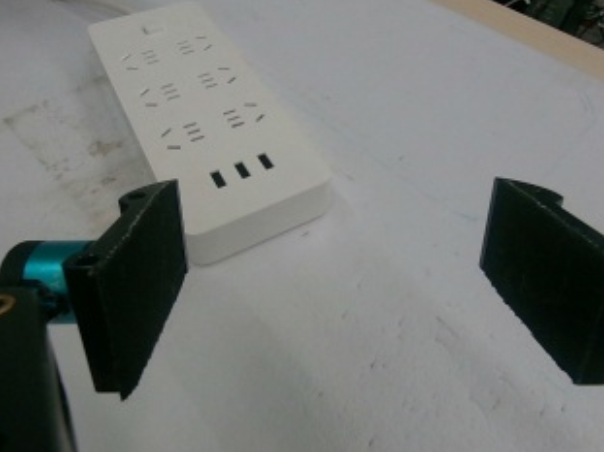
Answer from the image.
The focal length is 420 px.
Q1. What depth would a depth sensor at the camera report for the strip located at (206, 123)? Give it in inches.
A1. 9.8 inches

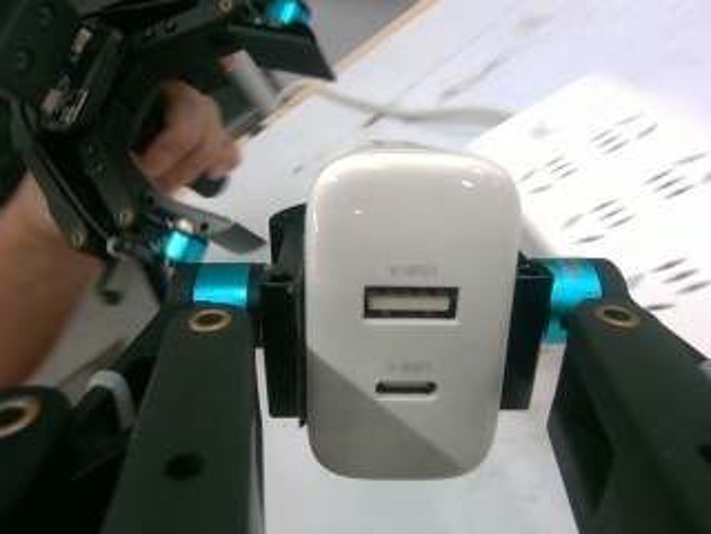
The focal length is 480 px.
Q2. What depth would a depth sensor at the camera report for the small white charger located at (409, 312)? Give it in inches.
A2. 3.3 inches

